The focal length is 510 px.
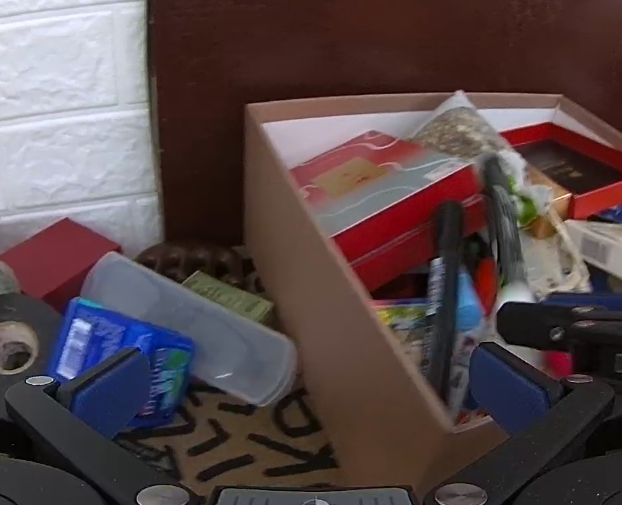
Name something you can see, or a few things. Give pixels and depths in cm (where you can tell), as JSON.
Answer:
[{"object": "clear plastic case", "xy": [190, 324]}, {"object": "black tape roll", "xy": [2, 345], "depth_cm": 25.8}, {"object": "blue packet", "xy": [101, 334], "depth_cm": 24.0}, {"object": "small red box", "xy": [53, 263], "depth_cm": 32.9}, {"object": "cardboard box", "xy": [326, 311], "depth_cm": 24.1}, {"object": "tan cloth", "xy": [223, 454], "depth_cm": 26.2}]

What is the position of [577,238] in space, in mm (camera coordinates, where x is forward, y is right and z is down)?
(301, 174, -8)

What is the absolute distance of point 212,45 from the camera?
1.057 feet

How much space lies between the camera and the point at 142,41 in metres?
0.32

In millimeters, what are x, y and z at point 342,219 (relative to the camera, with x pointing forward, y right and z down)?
(269, 17, -17)

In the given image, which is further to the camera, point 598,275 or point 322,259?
point 598,275

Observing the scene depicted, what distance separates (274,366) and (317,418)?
40mm

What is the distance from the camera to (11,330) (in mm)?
267

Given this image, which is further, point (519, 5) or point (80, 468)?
point (519, 5)

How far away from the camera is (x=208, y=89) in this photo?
340mm

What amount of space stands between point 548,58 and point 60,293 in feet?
1.48

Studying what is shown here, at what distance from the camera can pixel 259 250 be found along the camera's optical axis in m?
0.36

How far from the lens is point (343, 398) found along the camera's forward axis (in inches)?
9.33

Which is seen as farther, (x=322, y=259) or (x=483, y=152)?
(x=483, y=152)

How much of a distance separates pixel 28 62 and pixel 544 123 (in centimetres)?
44.4

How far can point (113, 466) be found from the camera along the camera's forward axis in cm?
6.8

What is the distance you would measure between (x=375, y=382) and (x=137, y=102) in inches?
10.47

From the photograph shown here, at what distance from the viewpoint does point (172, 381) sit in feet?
0.87
